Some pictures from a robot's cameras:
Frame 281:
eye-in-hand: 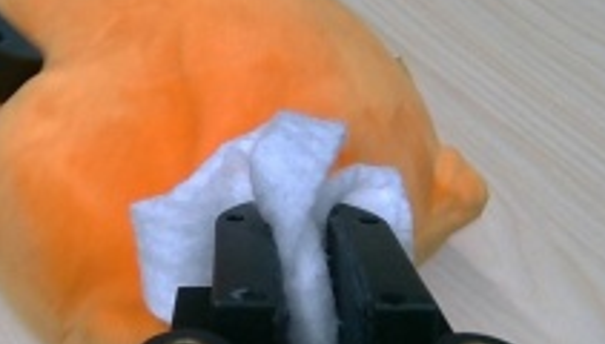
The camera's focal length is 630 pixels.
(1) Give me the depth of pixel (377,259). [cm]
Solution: 8.5 centimetres
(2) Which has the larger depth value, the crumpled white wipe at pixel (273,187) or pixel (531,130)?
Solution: pixel (531,130)
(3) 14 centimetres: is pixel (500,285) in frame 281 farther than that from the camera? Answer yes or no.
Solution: yes
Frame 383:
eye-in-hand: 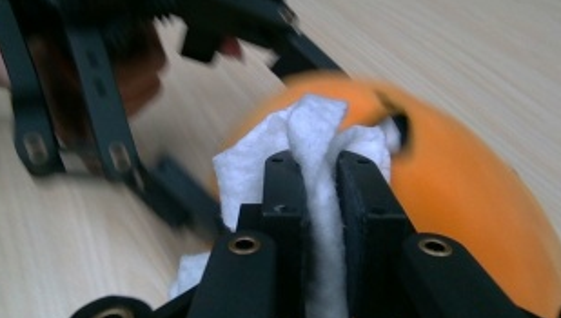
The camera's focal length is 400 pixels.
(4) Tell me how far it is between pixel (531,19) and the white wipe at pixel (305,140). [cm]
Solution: 37.5 centimetres
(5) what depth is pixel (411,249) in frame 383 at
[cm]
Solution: 6.7 centimetres
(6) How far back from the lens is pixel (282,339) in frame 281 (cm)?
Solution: 8.1 centimetres
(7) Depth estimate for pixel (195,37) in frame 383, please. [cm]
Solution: 17.3 centimetres
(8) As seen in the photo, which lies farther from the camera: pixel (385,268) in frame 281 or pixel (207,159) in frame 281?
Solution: pixel (207,159) in frame 281
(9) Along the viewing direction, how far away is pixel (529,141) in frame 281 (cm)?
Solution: 25.9 centimetres
